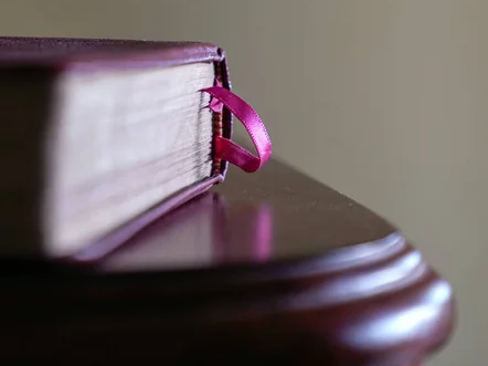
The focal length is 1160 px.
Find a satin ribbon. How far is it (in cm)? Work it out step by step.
Pixel: (251, 128)
Edge pixels: (216, 80), (256, 169)
Size in the image = √((256 − 216)² + (169 − 80)²) = 98 px
Real size ≈ 3.0 cm
Depth = focal length × real size / size in the image = 1160 × 3.0 / 98 = 35.5 cm
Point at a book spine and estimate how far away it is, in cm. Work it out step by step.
Pixel: (216, 125)
Edge pixels: (215, 175), (219, 62)
Size in the image = √((219 − 215)² + (175 − 62)²) = 113 px
Real size ≈ 3.5 cm
Depth = focal length × real size / size in the image = 1160 × 3.5 / 113 = 35.9 cm
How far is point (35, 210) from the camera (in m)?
0.247
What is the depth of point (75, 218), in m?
0.255
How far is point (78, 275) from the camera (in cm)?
24.7
